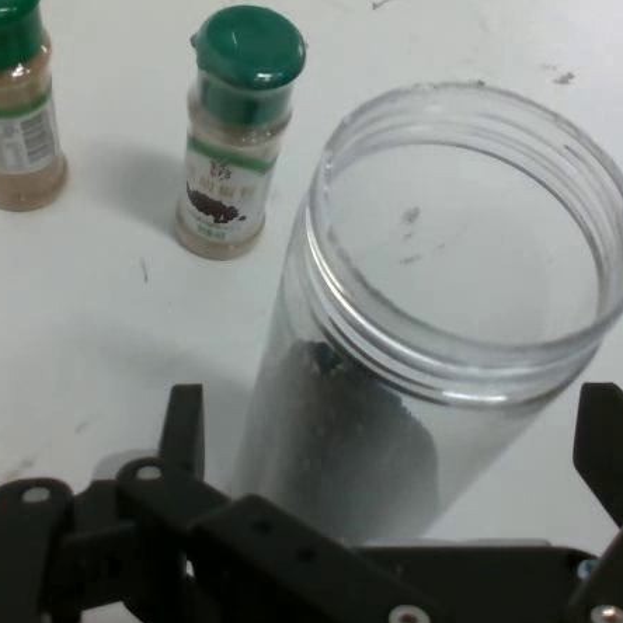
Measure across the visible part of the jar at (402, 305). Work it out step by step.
Real size ≈ 5.7 cm
Endpoints: (288, 255), (571, 380)
Size in the image = √((571 − 288)² + (380 − 255)²) = 309 px
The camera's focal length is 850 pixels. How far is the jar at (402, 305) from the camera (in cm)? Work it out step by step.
Distance = focal length × real size / size in the image = 850 × 5.7 / 309 = 15.7 cm
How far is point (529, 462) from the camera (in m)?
0.33
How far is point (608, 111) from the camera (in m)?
0.43
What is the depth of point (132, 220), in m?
0.36
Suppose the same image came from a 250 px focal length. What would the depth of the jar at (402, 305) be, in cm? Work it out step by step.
Distance = focal length × real size / size in the image = 250 × 5.7 / 309 = 4.6 cm
